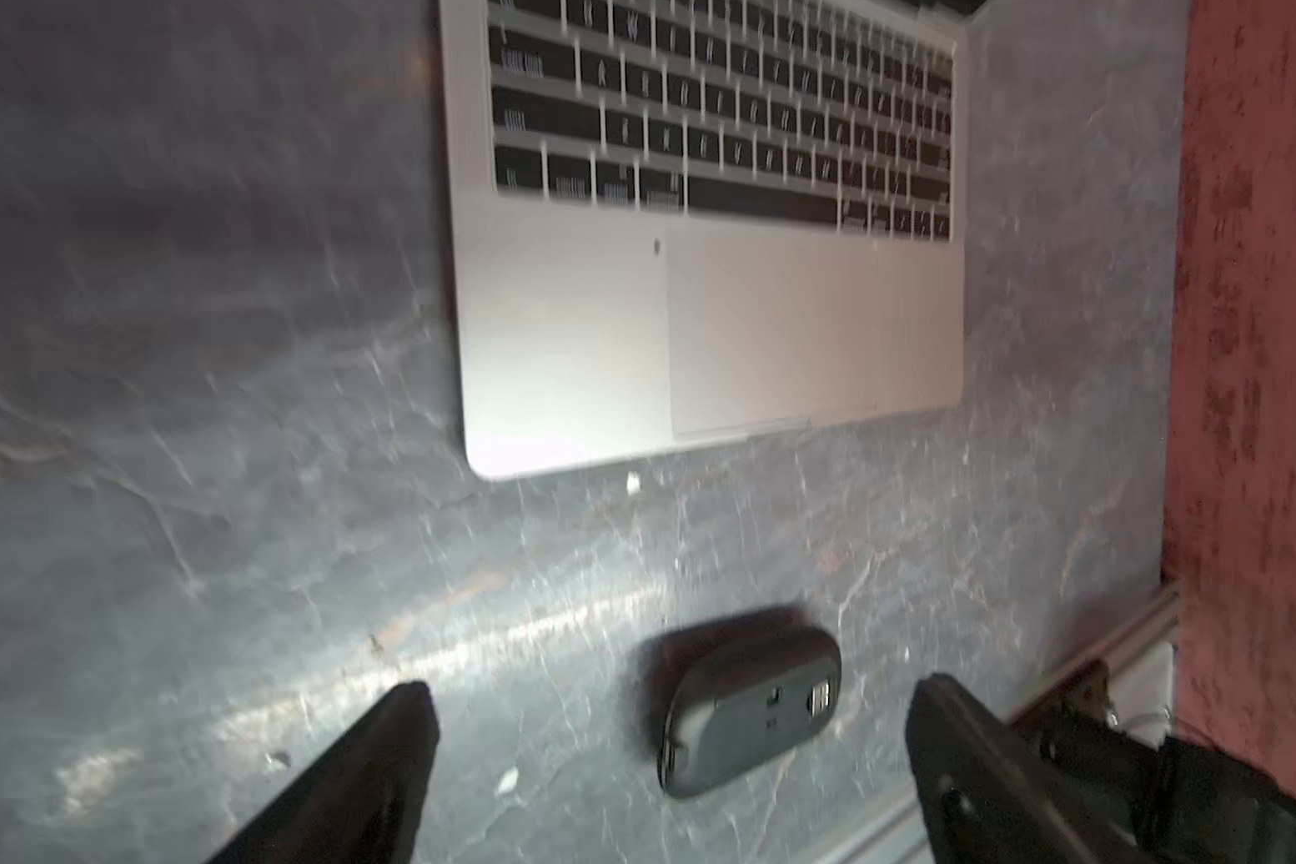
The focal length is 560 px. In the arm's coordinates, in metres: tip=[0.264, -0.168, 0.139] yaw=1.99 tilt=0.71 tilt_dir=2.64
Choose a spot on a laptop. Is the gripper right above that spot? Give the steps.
Laptop: at (708, 72)
Where the gripper would land: (468, 516)
Offset right in the image ≈ 0.100 m
Offset up in the image ≈ 0.167 m
Image right, in the arm's axes = (cos(yaw), sin(yaw)) = (cos(1.99), sin(1.99)) = (-0.407, 0.913)
Image up, in the arm's axes = (-sin(yaw), cos(yaw)) = (-0.913, -0.407)
Move = offset right * image right + offset up * image up = 0.100 * (-0.407, 0.913) + 0.167 * (-0.913, -0.407) = (-0.193, 0.023) m
Goal = tip + move = (0.264, -0.168) + (-0.193, 0.023) = (0.071, -0.145) m
Length of the move = sqrt((-0.193)^2 + 0.023^2) = 0.194 m
Lined up (within 0.02 m)? 0.194 >= 0.02, so no
